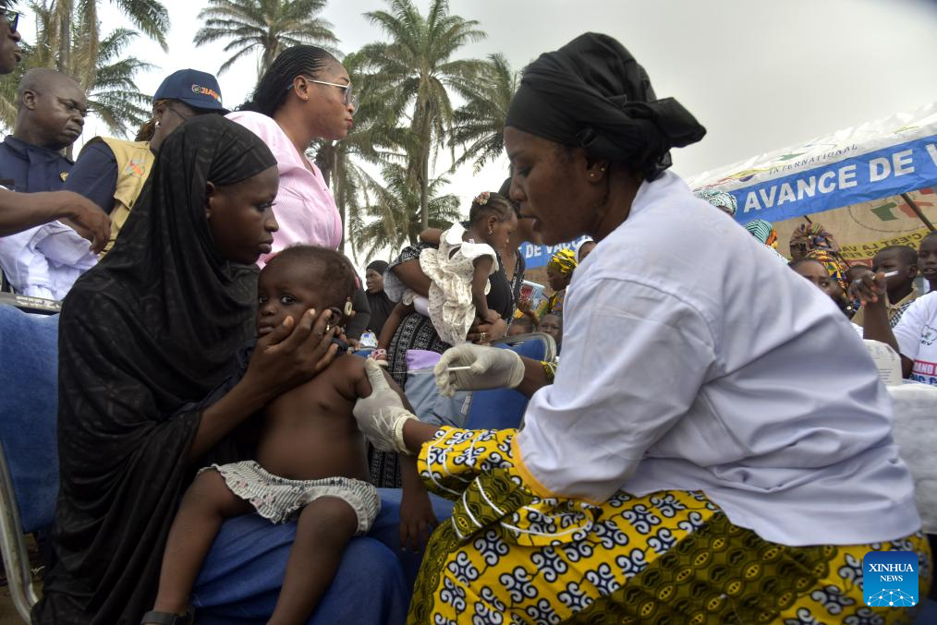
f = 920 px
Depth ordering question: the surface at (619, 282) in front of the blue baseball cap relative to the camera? yes
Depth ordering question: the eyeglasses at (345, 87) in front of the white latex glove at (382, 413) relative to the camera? no
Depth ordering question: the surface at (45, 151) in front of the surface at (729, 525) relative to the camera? no
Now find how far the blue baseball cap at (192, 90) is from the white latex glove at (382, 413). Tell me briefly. My estimate is 4.8 feet.
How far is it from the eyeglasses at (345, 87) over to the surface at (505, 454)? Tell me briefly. About 4.8 feet, straight-line.
